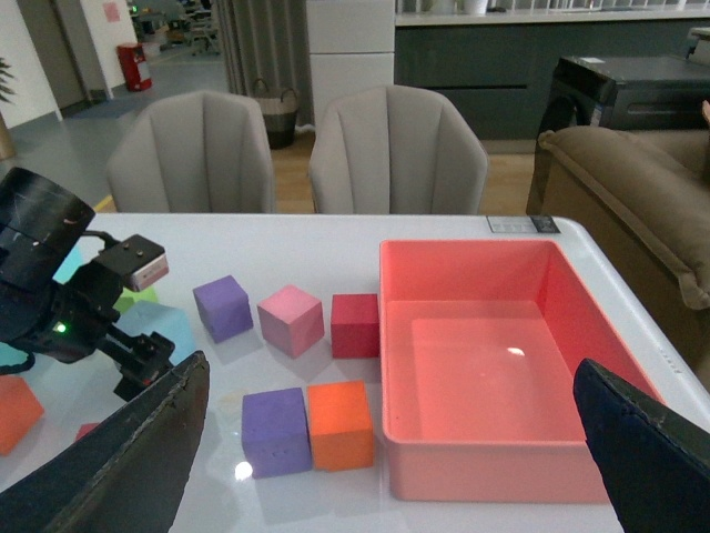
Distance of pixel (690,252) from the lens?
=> 36.4 inches
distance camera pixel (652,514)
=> 3.0 inches
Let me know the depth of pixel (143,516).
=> 3.0 inches
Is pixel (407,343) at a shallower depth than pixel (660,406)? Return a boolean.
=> False
